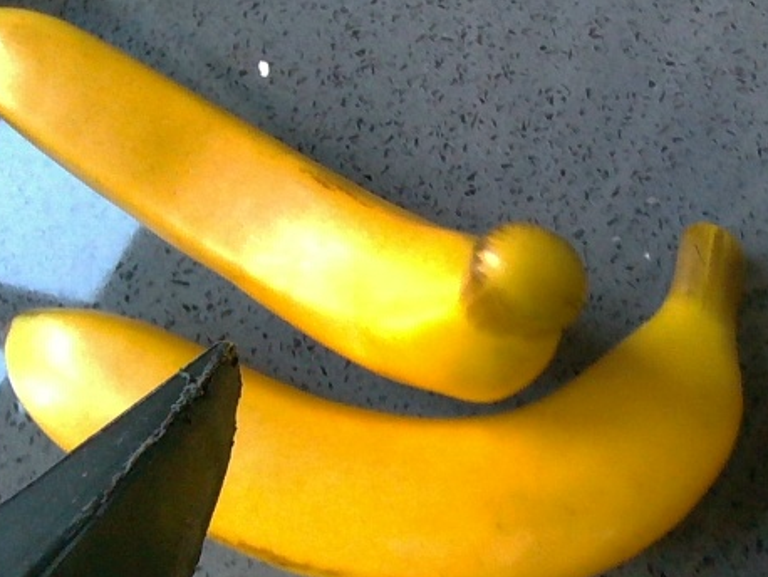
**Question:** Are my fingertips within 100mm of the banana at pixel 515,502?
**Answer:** yes

